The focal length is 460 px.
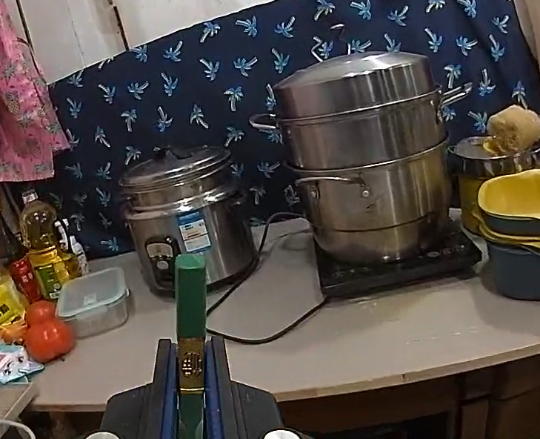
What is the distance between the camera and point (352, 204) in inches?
28.03

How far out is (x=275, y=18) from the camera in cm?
96.5

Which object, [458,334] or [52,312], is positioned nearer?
[458,334]

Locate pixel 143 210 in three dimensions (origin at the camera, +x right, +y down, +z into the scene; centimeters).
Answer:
(-23.9, -1.8, 84.9)

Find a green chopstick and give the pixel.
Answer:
(190, 307)

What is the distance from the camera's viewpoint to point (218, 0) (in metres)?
1.067

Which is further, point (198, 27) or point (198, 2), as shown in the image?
point (198, 2)

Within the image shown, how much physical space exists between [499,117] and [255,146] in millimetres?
563

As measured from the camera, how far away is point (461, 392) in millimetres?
705

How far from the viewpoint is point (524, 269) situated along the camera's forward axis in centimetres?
58.8

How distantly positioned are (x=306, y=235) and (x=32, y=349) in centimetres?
64.6

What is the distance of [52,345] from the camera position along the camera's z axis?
0.734 metres

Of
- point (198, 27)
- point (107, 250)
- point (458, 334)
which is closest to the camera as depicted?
point (458, 334)

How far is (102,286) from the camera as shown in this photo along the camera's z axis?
0.867 metres

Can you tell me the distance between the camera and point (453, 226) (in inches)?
31.70

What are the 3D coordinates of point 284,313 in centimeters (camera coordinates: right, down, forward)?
(2.5, 15.5, 75.7)

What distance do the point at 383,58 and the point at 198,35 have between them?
504mm

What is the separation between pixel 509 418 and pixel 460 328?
292 mm
